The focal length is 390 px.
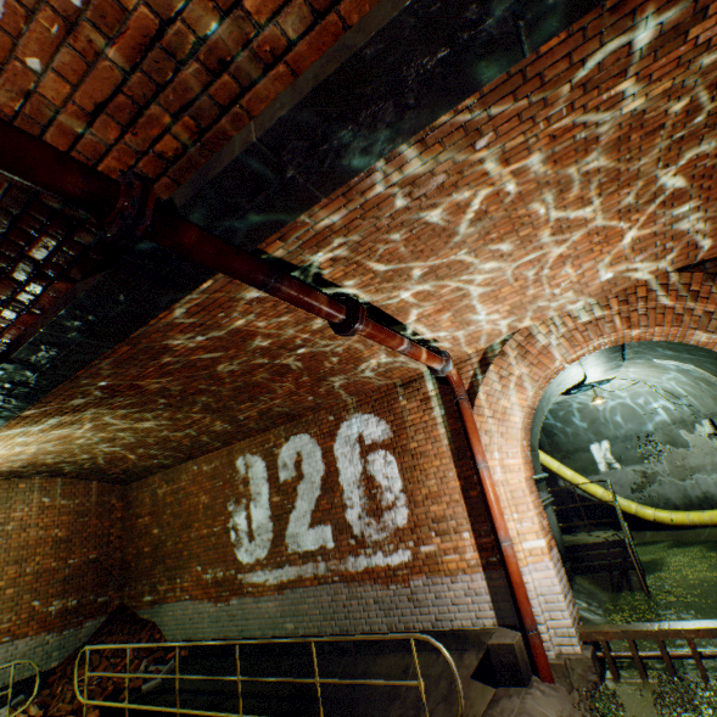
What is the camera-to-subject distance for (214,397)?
22.2 ft

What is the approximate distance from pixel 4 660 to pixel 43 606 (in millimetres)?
987

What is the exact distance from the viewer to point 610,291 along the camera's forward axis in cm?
511

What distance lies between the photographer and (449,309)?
5.21 meters

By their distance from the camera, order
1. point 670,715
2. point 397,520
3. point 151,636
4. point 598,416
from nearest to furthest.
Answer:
point 670,715
point 397,520
point 151,636
point 598,416

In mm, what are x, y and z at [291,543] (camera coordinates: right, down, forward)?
(-1270, 3524, 7447)

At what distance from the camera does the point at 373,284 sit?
171 inches

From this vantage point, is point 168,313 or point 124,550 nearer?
point 168,313

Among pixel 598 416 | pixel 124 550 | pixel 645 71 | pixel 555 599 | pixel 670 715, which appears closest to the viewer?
pixel 645 71

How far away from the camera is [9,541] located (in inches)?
347

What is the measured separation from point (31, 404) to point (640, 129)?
6.46 meters

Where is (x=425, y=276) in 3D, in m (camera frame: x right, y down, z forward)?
(0.77, -0.93, 4.42)

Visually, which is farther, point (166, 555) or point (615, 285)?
point (166, 555)

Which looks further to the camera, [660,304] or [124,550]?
[124,550]

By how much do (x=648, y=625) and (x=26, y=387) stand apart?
7.52 meters

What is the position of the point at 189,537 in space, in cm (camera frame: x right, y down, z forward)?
(-392, 416, 914)

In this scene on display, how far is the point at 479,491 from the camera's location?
5.62m

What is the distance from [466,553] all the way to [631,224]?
15.5 feet

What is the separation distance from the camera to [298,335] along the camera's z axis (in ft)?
17.0

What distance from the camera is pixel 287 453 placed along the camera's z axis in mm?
7960

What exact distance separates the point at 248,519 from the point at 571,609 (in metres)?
5.97

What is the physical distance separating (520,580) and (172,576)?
8020 millimetres

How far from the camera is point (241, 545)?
815 centimetres
